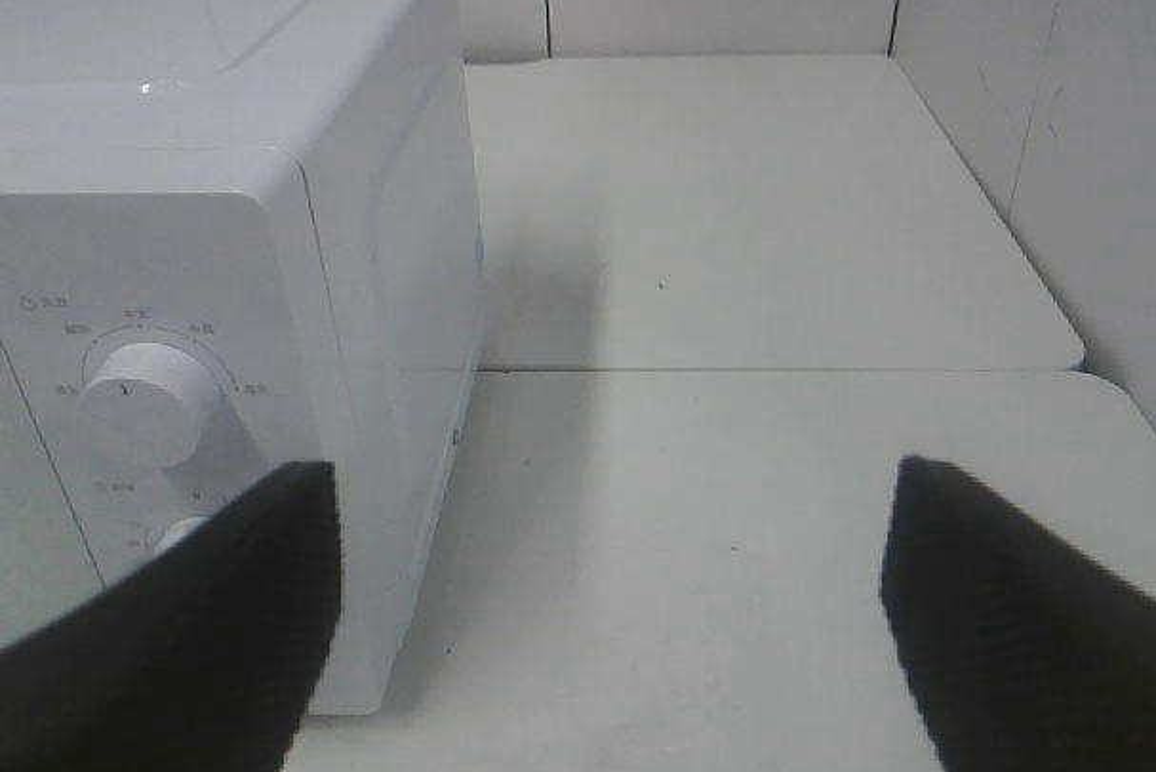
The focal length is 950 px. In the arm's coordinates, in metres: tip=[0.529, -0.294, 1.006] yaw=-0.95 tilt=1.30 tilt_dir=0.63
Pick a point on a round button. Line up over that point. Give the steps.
Round button: pixel (149, 401)
Spot straight below the gripper: below the picture
Offset right in the picture ≈ -0.136 m
Offset up in the picture ≈ 0.134 m
Picture right, in the arm's axes = (cos(yaw), sin(yaw)) = (cos(-0.95), sin(-0.95)) = (0.582, -0.813)
Picture up, in the arm's axes = (-sin(yaw), cos(yaw)) = (0.813, 0.582)
Move = offset right · picture right + offset up · picture up = -0.136 · (0.582, -0.813) + 0.134 · (0.813, 0.582) = (0.030, 0.189) m
New position = tip + move = (0.529, -0.294) + (0.030, 0.189) = (0.559, -0.105) m
Distance to move = √(0.030² + 0.189²) = 0.191 m
Lined up already (within 0.02 m)? 0.191 ≥ 0.02, so no
